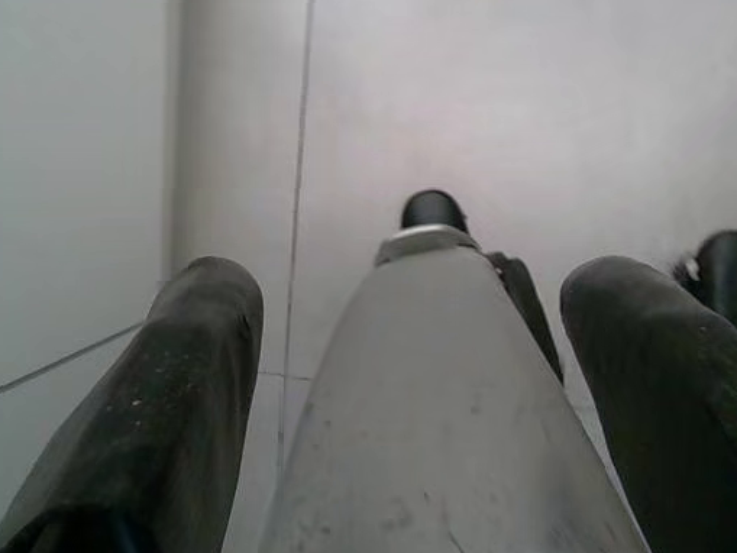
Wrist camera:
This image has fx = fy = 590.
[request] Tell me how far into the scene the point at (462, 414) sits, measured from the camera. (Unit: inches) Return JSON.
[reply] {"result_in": 4.7}
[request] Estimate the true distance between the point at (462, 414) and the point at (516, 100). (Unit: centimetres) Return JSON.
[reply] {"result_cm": 52.8}
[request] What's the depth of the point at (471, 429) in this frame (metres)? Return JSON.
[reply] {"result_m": 0.116}
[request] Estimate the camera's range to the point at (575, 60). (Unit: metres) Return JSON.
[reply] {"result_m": 0.572}
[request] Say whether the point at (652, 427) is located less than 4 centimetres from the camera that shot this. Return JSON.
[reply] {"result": false}
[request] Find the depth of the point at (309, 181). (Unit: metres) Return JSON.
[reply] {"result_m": 0.639}
